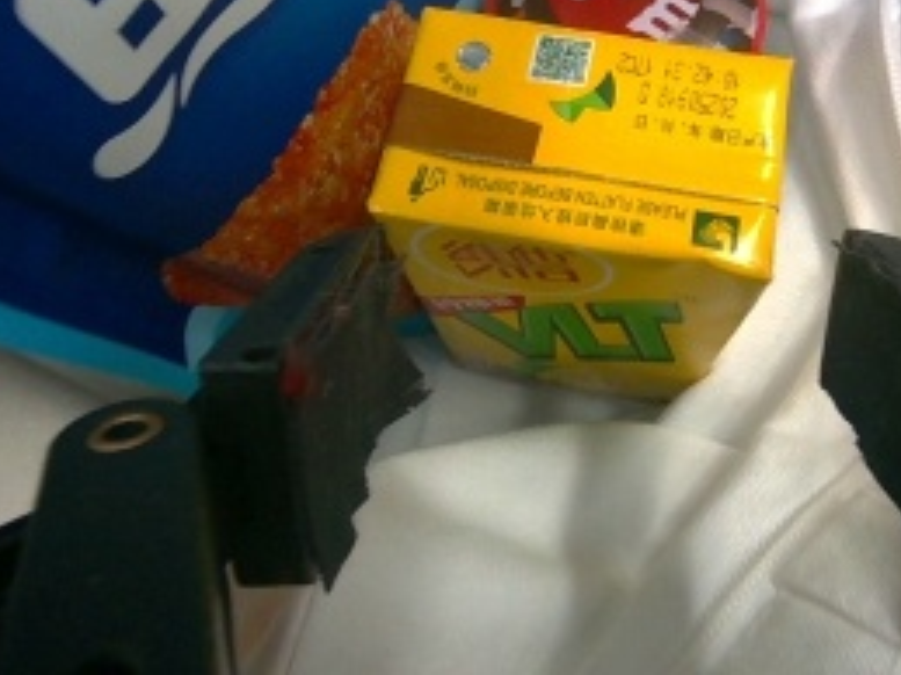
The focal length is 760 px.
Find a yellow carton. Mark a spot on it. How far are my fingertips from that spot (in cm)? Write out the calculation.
Where the fingertips would meet: pixel (606, 308), depth ≈ 11.4 cm
Yellow carton: pixel (575, 196), depth ≈ 11.5 cm
Ahead = object depth − fingertip depth = 11.5 − 11.4 = 0.1 cm
Right of the fingertips ≈ -0.5 cm
Down from the fingertips ≈ -1.7 cm
Total distance = √(ahead² + right² + down²) = √(0.1² + (-0.5)² + (-1.7)²) = 1.8 cm
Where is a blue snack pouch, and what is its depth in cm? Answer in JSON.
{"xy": [95, 1], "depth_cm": 8.5}
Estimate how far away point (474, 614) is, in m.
0.126
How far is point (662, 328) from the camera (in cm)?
14.2
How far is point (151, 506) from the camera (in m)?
0.058
